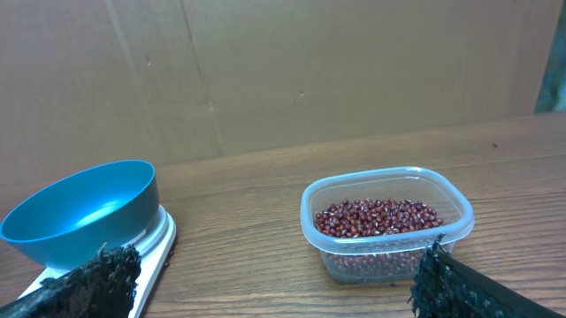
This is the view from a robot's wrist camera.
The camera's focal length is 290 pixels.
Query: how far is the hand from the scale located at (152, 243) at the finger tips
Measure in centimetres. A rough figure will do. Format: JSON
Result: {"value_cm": 31}
